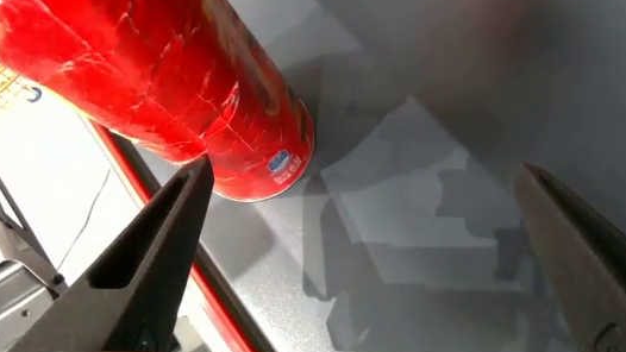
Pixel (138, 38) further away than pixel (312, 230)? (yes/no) no
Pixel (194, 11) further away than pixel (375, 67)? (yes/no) no
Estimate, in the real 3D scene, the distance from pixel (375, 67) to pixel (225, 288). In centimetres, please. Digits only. 15.4
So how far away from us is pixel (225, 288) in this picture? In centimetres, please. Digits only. 21.2
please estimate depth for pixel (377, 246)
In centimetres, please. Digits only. 20.4
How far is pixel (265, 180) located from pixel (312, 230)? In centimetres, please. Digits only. 3.9
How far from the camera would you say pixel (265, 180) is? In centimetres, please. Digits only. 20.1
